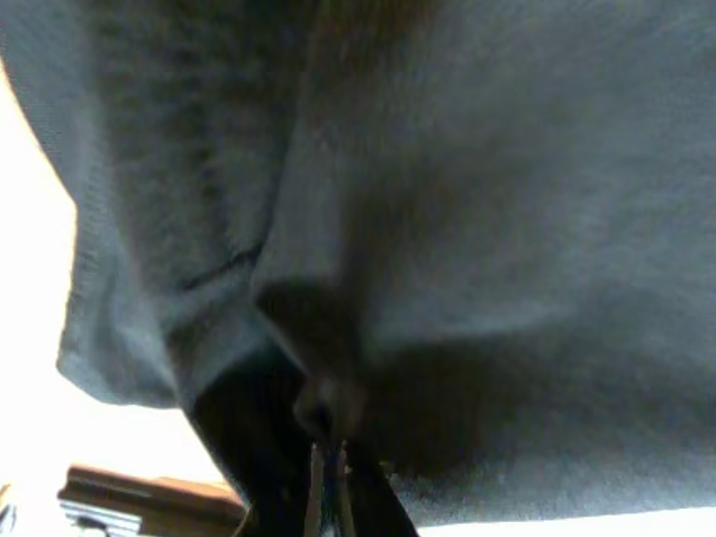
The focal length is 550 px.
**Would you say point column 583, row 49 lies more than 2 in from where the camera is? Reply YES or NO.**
YES

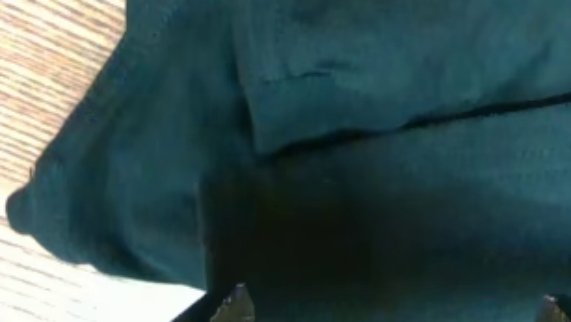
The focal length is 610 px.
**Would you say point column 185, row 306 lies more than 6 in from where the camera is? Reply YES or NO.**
YES

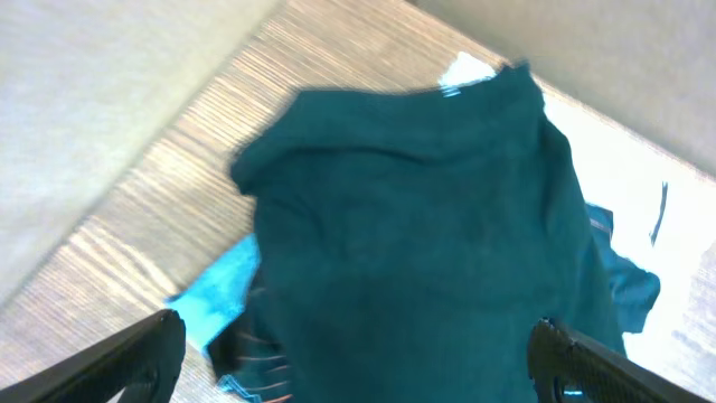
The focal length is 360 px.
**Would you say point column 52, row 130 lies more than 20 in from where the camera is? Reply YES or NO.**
NO

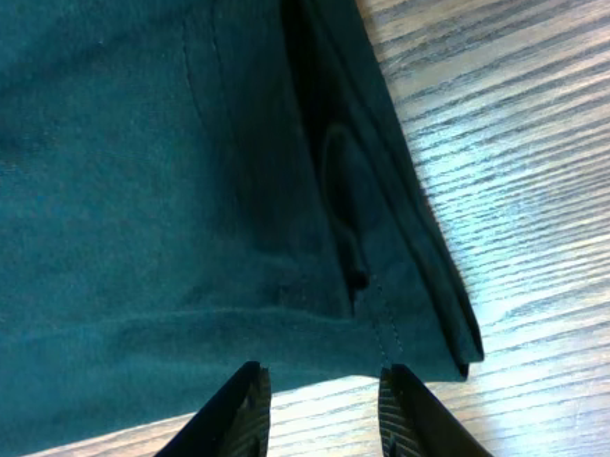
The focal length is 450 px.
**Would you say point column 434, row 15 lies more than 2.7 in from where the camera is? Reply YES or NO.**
YES

